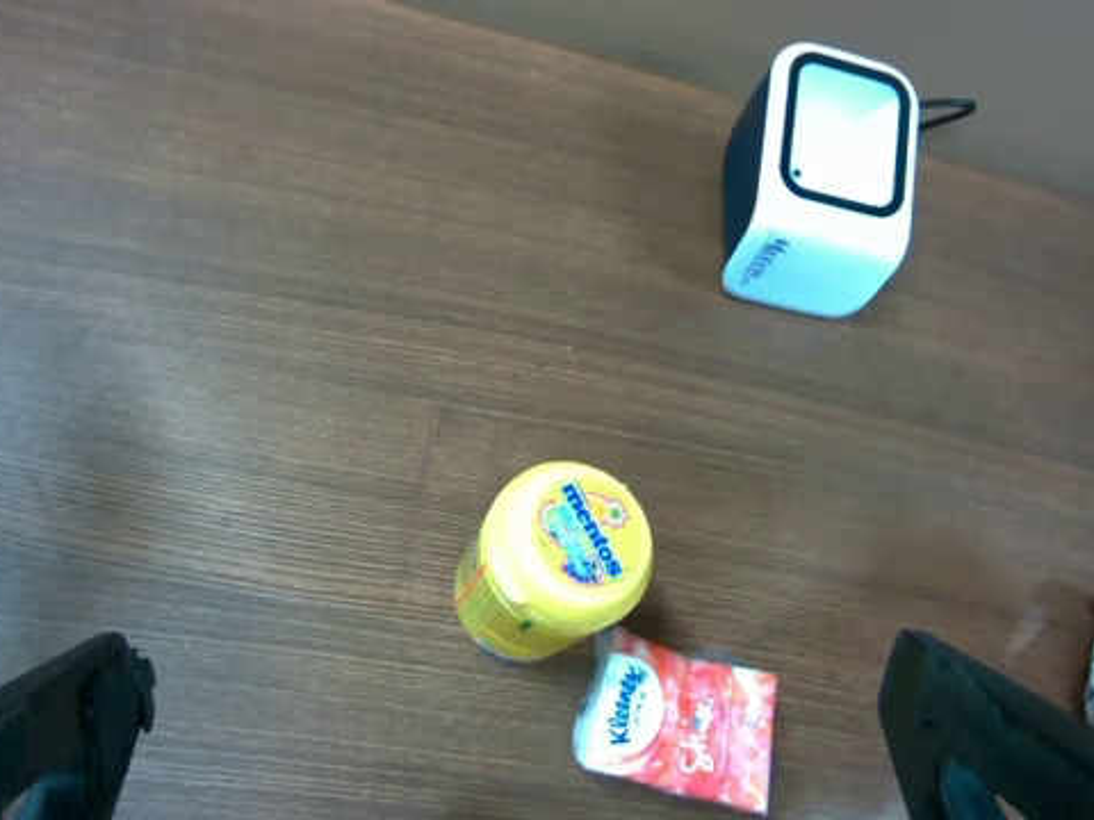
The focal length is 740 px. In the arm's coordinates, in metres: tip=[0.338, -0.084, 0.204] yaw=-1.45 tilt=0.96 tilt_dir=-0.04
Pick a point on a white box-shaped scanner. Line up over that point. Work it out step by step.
White box-shaped scanner: pixel (821, 185)
Spot straight below the gripper: (387, 758)
Offset right in the image ≈ 0.196 m
Offset up in the image ≈ 0.269 m
Image right, in the arm's axes = (cos(yaw), sin(yaw)) = (cos(-1.45), sin(-1.45)) = (0.121, -0.993)
Image up, in the arm's axes = (-sin(yaw), cos(yaw)) = (0.993, 0.121)
Move = offset right × image right + offset up × image up = 0.196 × (0.121, -0.993) + 0.269 × (0.993, 0.121) = (0.291, -0.162) m
New position = tip + move = (0.338, -0.084) + (0.291, -0.162) = (0.629, -0.246) m
Length of the move = √(0.291² + (-0.162)²) = 0.333 m
Lined up before the move (within 0.02 m)? 0.333 ≥ 0.02, so no
